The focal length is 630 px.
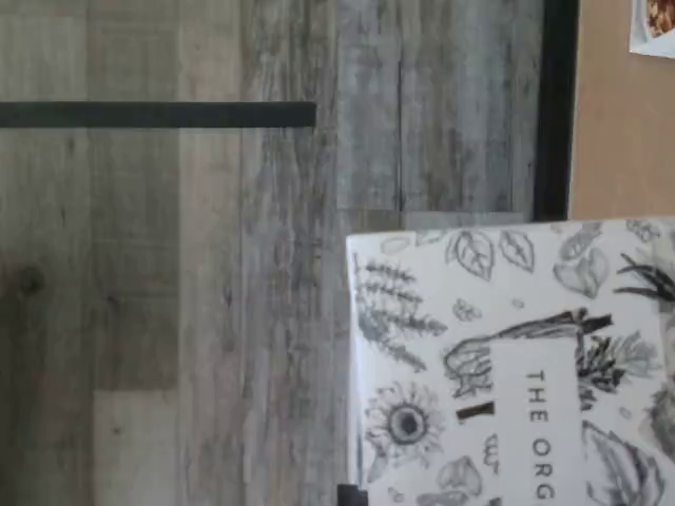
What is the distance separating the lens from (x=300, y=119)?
0.478 m

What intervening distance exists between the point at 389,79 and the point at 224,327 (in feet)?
0.740

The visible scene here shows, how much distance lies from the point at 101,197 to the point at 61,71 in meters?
0.096

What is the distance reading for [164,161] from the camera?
18.80 inches

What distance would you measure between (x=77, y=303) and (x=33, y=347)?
0.047 m

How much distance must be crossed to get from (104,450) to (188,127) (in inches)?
9.97

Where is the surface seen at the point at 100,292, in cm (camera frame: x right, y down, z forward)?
(-18.5, 2.1, 48.1)

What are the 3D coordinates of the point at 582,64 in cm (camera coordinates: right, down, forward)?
(15.2, -12.8, 41.1)

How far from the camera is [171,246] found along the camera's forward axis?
48.1cm

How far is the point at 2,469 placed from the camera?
486 mm

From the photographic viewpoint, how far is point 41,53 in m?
0.470

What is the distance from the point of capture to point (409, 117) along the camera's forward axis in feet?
1.578

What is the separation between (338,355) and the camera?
491 millimetres

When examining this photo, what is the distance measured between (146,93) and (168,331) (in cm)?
17.9

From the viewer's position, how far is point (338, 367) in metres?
0.491

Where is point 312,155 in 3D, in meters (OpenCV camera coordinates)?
(-0.026, -0.083, 0.480)

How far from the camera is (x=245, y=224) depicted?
1.582 feet

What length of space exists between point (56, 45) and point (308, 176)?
0.207 m
